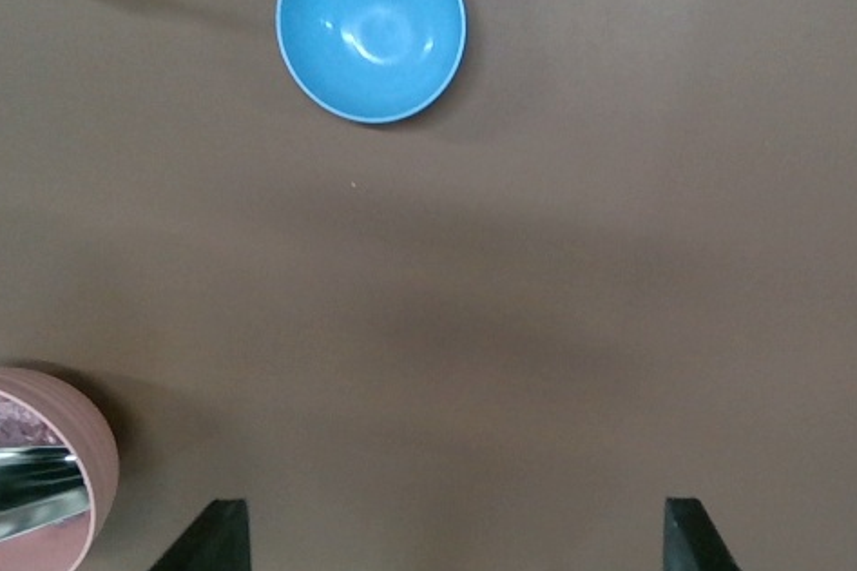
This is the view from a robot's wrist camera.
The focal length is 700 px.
Along the viewing direction, how far away is the blue bowl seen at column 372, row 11?
a: 1.87 m
b: 0.52 m
c: 0.99 m
-> b
What move in the plane perpendicular to the gripper's axis makes the tool tip face the blue bowl head-on?
a: left: 0.09 m and down: 0.21 m
b: right: 0.09 m and down: 0.21 m
c: left: 0.09 m and up: 0.21 m
d: right: 0.09 m and up: 0.21 m
-> c
